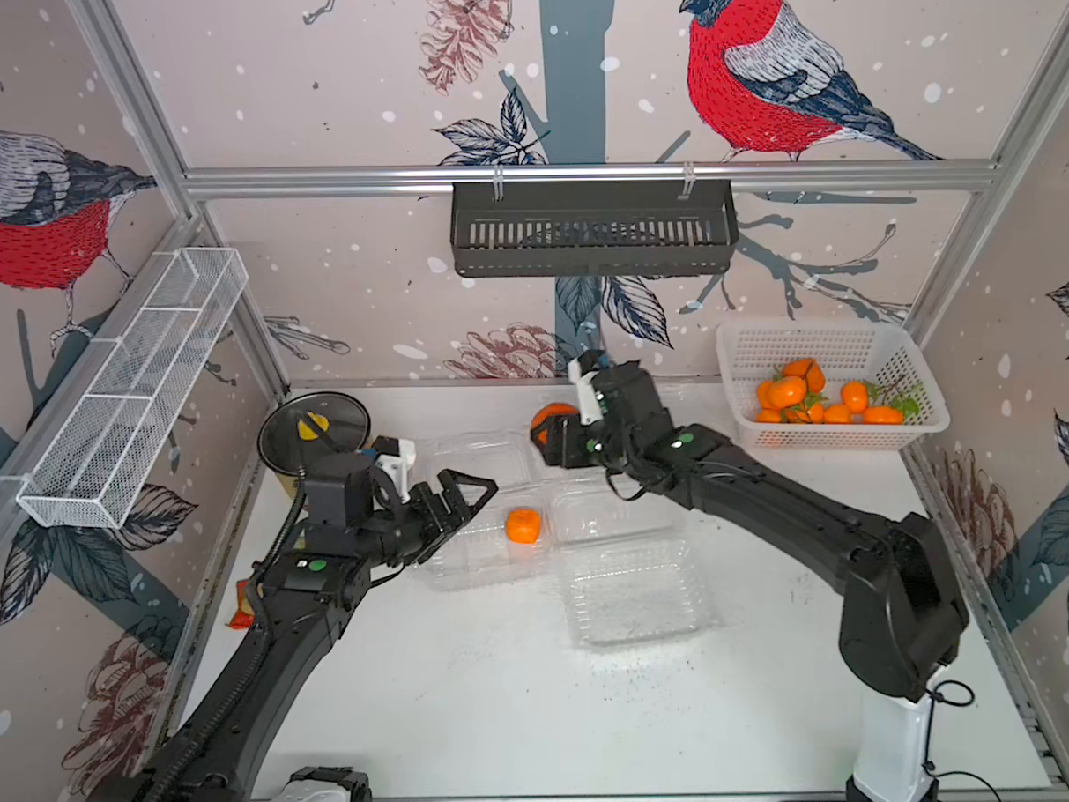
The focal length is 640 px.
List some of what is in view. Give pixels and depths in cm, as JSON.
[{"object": "reddish orange right container", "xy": [810, 370], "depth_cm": 114.3}, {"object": "black hanging wire basket", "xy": [668, 226], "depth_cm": 95.6}]
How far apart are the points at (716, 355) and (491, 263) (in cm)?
44.8
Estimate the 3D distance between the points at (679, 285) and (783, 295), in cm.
19.2
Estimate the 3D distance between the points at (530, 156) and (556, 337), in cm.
34.9
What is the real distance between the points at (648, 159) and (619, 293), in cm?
24.3
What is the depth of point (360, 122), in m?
0.910
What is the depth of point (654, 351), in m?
1.240
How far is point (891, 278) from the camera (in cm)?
110.5
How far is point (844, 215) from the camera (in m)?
1.026
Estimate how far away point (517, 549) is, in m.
0.982
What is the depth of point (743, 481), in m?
0.603
